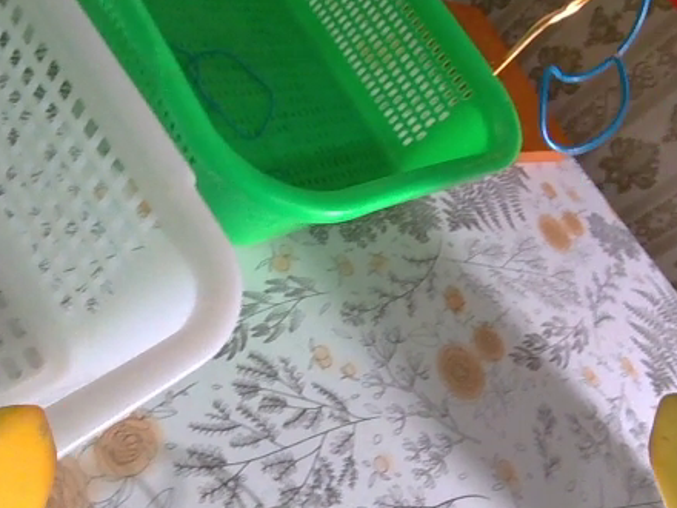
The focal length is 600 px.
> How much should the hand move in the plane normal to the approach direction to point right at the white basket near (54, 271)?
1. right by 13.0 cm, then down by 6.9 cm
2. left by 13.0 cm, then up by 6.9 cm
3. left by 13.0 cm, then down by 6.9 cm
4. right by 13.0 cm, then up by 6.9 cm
3
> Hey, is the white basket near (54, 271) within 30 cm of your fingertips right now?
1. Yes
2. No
1
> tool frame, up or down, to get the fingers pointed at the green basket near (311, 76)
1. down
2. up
1
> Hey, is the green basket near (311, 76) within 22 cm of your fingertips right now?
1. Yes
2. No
2
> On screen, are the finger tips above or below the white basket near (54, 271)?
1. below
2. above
1
